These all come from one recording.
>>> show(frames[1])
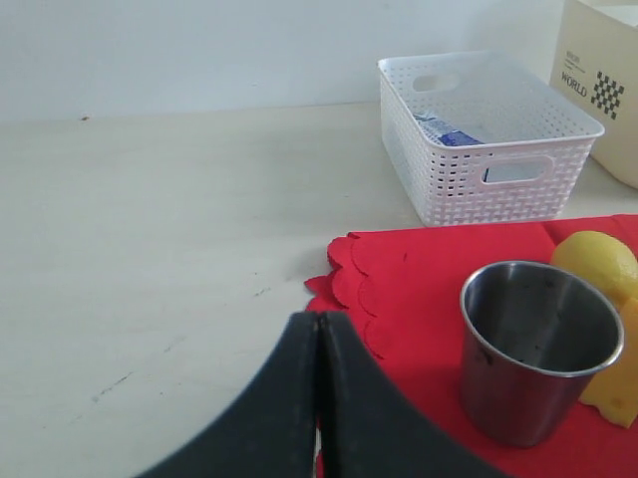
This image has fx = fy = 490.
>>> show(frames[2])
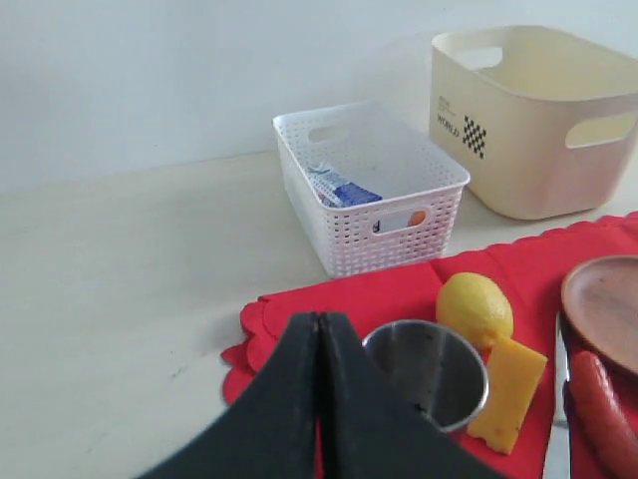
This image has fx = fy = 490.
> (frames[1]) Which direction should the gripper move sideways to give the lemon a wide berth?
Left.
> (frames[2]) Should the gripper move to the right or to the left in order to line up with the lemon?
Right.
